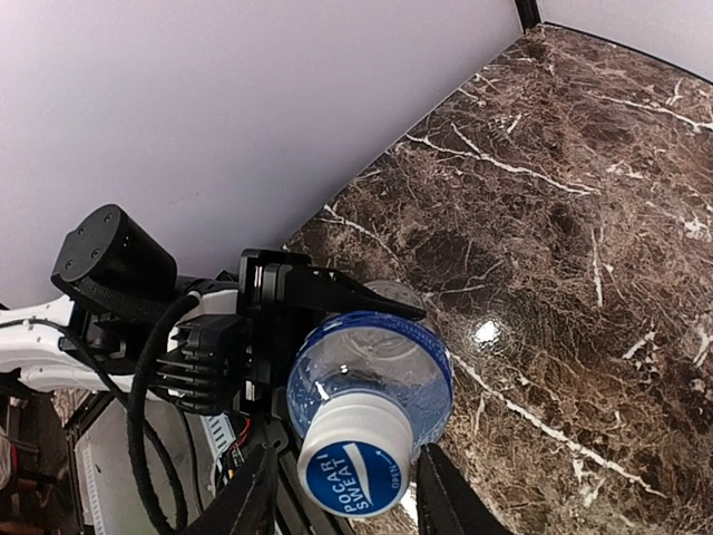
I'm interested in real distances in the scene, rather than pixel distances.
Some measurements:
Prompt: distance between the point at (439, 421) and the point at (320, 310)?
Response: 3.5 inches.

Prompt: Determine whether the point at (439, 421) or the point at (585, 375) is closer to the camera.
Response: The point at (439, 421).

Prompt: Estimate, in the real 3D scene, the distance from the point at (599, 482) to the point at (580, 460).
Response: 1.0 inches.

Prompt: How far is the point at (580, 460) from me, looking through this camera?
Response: 9.9 inches.

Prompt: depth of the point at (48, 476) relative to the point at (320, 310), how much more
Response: 68.5 inches.

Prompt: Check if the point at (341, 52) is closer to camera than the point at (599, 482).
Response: No.

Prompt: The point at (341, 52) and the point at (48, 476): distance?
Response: 127.0 inches.

